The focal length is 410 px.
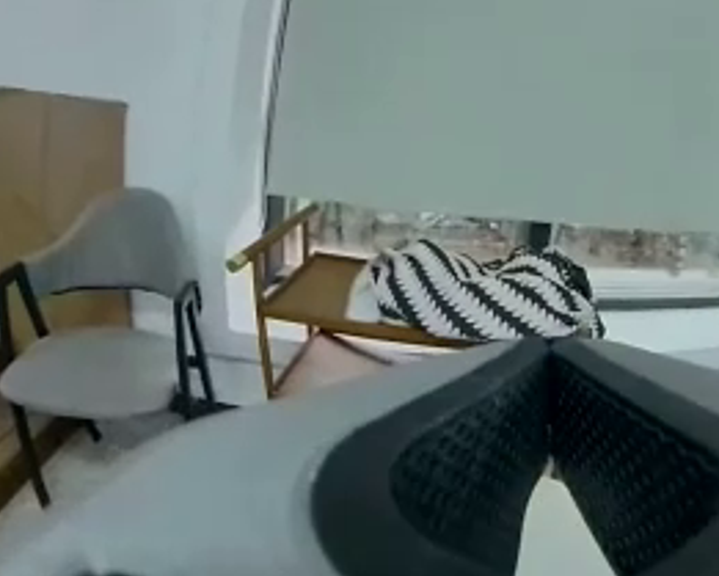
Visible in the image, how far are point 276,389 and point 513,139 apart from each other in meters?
0.941

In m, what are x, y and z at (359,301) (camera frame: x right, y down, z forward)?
(0.000, 0.029, 0.955)

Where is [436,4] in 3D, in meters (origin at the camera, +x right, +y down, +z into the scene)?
(0.171, -0.830, 1.051)

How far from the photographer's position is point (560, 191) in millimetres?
1202

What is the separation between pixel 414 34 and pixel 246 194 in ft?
2.325

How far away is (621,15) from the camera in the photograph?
0.912 metres

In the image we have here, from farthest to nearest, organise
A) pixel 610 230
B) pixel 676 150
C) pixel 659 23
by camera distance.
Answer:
1. pixel 610 230
2. pixel 676 150
3. pixel 659 23

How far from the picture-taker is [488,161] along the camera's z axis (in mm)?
1213

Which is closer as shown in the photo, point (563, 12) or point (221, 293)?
point (563, 12)

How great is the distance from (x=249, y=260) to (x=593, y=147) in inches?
40.56

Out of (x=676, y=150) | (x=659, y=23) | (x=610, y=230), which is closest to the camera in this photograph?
(x=659, y=23)

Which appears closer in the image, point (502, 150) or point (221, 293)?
point (502, 150)

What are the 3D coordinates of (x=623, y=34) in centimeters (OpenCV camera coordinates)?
(77.7, -76.8, 93.6)

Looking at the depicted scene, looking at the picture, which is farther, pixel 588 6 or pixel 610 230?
pixel 610 230

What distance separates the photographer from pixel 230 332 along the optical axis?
4.608ft

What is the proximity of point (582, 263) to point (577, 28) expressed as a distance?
0.863m

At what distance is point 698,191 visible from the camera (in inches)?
42.86

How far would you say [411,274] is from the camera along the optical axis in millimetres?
867

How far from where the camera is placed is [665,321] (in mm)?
1310

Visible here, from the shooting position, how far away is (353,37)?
45.40 inches

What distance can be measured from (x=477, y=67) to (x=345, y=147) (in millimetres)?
483

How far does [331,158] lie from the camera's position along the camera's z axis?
1323 mm

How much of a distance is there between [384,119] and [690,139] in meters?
1.044
